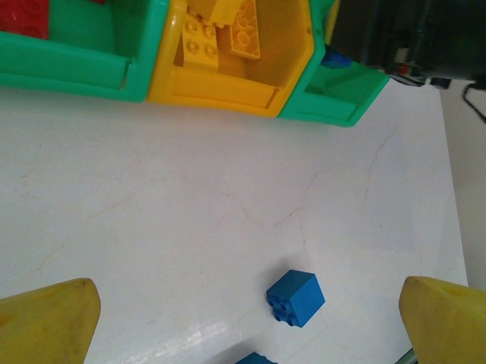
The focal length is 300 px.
Operator: Which is nearer to the camera, would you say: the loose blue brick at [295, 297] or the spot at [99, 143]?
Options: the spot at [99, 143] | the loose blue brick at [295, 297]
Robot: the spot at [99, 143]
Operator: Tell me the distance from the camera to the spot at [327, 224].
Options: 35.0 cm | 20.7 cm
Robot: 35.0 cm
Operator: How much deeper does the spot at [252, 191] sit in the image than the spot at [115, 10]?
Options: 7.3 cm | 3.7 cm
Robot: 7.3 cm
